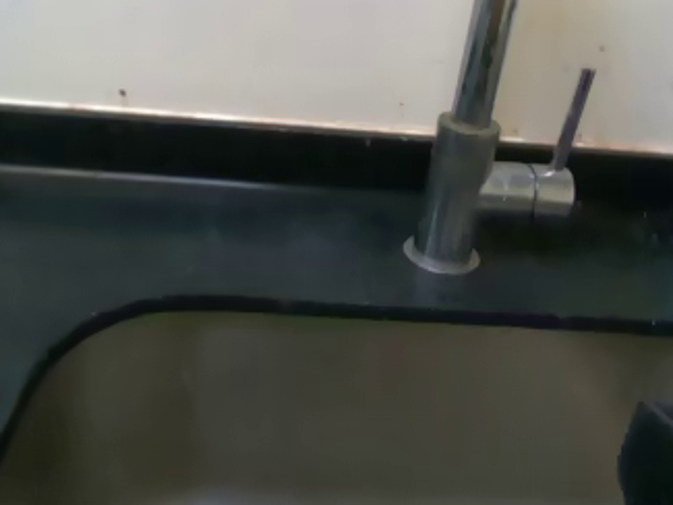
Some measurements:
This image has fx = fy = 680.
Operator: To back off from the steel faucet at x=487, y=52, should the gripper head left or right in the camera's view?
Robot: Left.
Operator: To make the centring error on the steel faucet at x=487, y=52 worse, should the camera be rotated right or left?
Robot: Left.
